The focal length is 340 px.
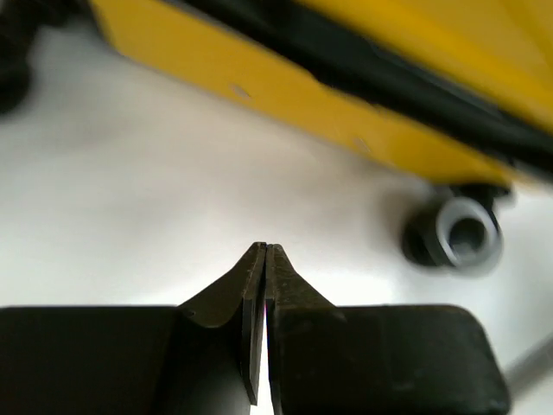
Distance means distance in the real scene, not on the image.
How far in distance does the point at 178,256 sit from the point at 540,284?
32.9 cm

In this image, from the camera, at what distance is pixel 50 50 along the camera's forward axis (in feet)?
0.689

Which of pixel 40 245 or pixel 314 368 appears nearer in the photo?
pixel 314 368

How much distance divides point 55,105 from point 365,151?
0.209 m

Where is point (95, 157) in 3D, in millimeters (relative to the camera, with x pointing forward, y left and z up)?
(213, 117, 35)

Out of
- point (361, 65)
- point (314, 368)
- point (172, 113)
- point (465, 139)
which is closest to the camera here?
point (314, 368)

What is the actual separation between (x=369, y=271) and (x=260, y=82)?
162 mm

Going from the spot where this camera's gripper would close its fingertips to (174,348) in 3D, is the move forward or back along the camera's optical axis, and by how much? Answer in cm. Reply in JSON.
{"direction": "back", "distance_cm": 11.0}

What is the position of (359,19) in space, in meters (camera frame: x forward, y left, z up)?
(0.128, -0.031, 0.074)

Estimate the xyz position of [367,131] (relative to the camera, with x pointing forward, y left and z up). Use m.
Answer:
(0.214, -0.056, 0.051)

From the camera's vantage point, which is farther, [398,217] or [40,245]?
[398,217]

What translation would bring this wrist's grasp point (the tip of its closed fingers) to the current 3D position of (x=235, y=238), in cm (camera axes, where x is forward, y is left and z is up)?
(8.6, 2.4, -0.2)

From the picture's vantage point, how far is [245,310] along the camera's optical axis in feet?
0.270

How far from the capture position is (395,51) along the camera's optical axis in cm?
13.9

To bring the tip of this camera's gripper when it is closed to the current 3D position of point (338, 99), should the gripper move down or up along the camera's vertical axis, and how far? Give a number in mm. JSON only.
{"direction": "up", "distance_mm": 78}

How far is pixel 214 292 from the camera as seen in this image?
0.090 meters

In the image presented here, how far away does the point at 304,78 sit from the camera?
0.567 ft

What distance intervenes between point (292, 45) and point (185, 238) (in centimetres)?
13.9

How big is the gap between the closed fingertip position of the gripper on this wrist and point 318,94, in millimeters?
93

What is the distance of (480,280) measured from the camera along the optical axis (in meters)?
0.296

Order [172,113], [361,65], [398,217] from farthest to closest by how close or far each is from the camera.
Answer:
[398,217], [172,113], [361,65]

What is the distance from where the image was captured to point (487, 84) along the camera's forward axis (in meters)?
0.146

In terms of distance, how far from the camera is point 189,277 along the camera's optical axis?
225 millimetres

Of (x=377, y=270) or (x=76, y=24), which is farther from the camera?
(x=377, y=270)

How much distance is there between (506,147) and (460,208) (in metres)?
0.064

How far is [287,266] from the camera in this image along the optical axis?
0.113m

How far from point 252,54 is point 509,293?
0.303 metres
